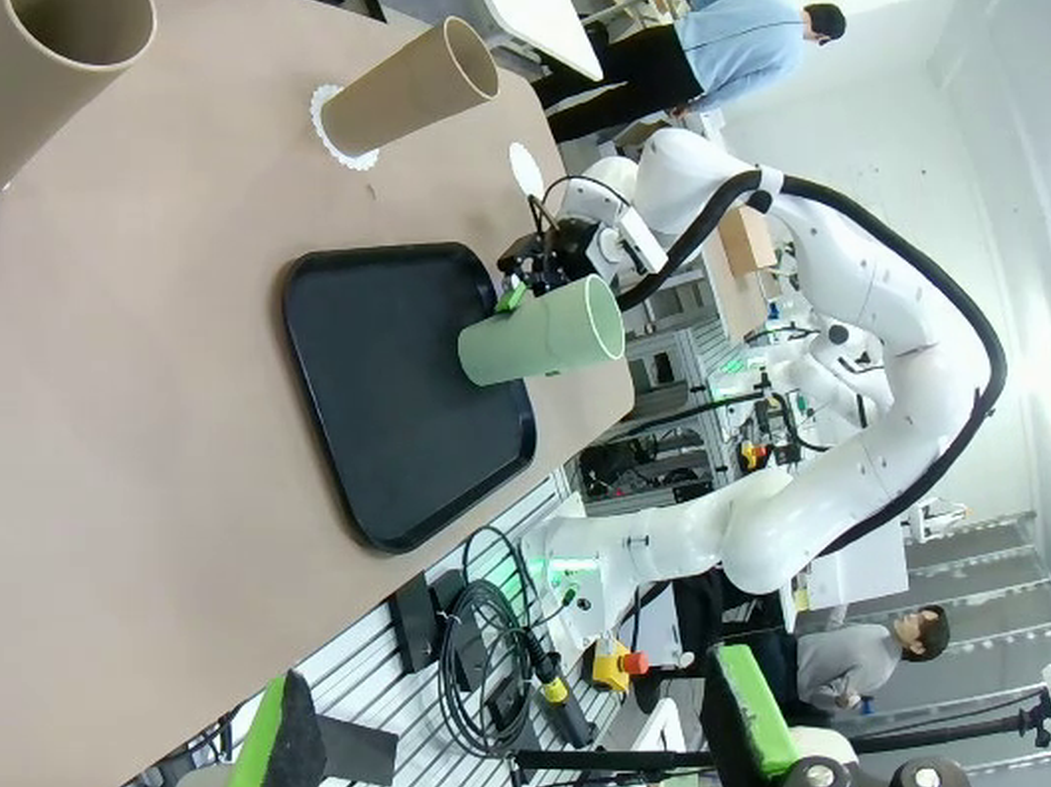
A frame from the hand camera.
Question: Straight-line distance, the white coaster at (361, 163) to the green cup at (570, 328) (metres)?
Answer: ~0.266 metres

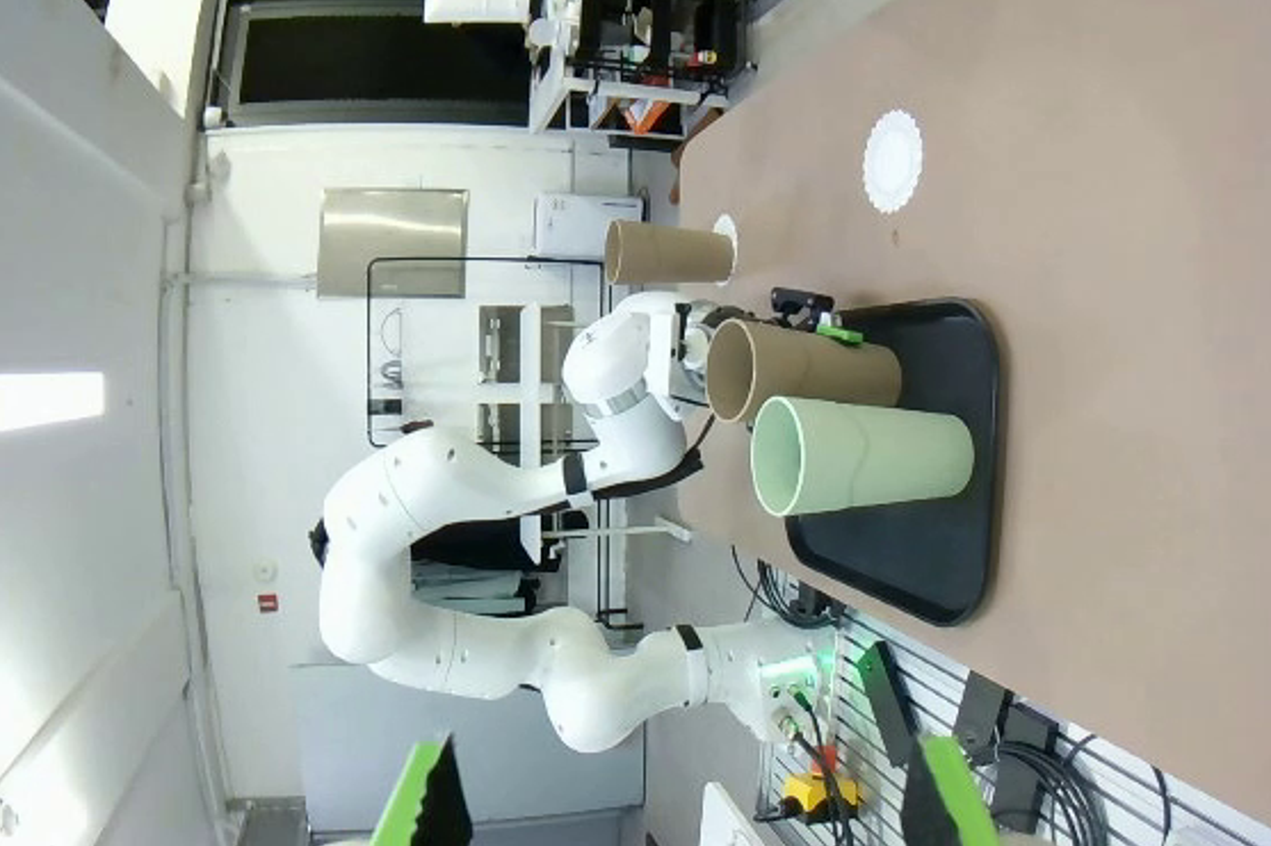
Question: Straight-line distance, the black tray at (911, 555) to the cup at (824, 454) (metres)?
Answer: ~0.197 metres

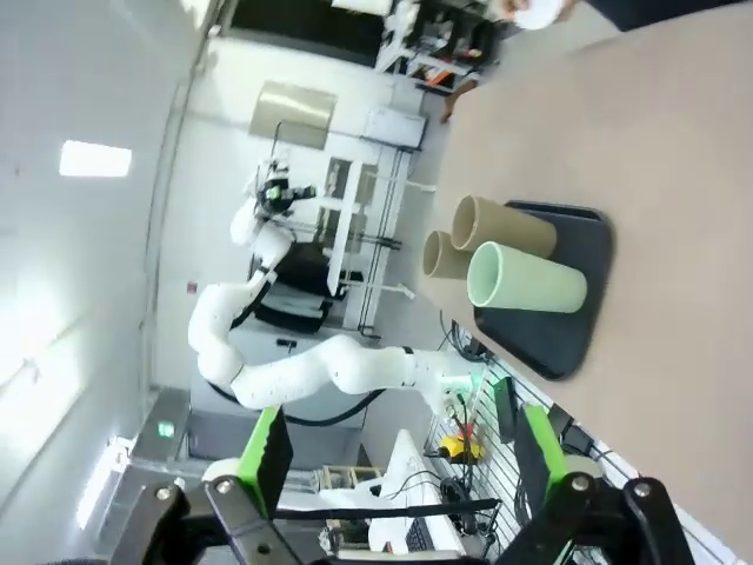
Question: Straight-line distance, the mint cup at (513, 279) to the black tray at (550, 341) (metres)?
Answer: ~0.180 metres

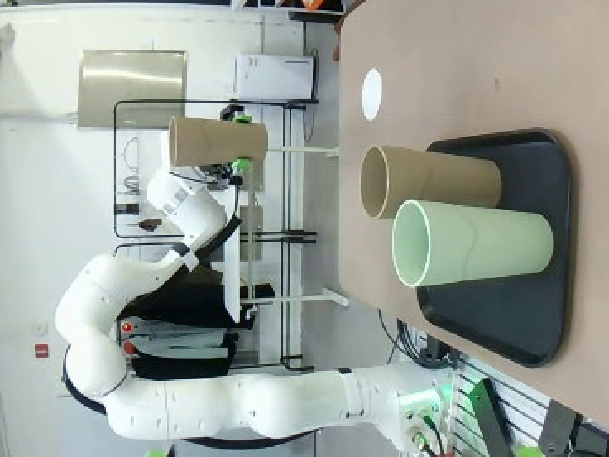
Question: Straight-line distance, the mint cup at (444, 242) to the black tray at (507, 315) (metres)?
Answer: ~0.199 metres

